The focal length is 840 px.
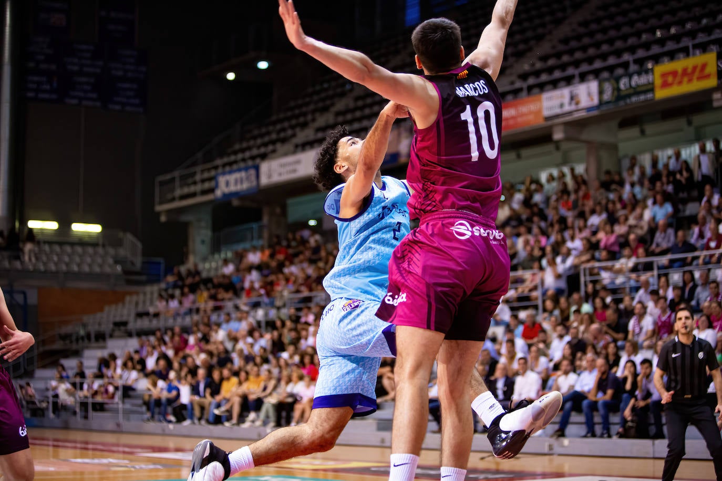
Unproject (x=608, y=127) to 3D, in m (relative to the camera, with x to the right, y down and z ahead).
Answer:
(5.37, -2.44, 18.16)

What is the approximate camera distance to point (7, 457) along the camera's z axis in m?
4.78

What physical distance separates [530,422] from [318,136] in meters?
20.4

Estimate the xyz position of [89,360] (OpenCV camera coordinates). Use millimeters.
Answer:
(-7642, 3374, 23562)

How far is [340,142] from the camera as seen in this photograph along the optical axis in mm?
4828

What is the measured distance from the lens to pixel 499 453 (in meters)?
3.89

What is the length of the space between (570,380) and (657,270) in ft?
9.41

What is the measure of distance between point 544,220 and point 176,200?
570 inches

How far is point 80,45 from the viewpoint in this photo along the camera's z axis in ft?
92.3

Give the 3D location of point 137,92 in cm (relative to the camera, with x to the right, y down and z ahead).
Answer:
(-790, -524, 2961)

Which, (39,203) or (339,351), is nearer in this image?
(339,351)

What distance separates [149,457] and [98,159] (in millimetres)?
20813

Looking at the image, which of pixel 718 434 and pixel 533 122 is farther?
pixel 533 122

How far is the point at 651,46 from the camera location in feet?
56.2

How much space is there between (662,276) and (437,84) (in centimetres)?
937

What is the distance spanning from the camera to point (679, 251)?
514 inches

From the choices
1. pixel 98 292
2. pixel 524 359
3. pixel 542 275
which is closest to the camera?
pixel 524 359

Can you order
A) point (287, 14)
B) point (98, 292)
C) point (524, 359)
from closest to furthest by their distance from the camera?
point (287, 14), point (524, 359), point (98, 292)

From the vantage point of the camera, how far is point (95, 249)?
28.3 m

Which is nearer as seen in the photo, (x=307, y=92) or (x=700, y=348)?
(x=700, y=348)

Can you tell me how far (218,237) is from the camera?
28766 mm

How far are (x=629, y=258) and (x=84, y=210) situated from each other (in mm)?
21325

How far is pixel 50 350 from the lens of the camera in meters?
26.1
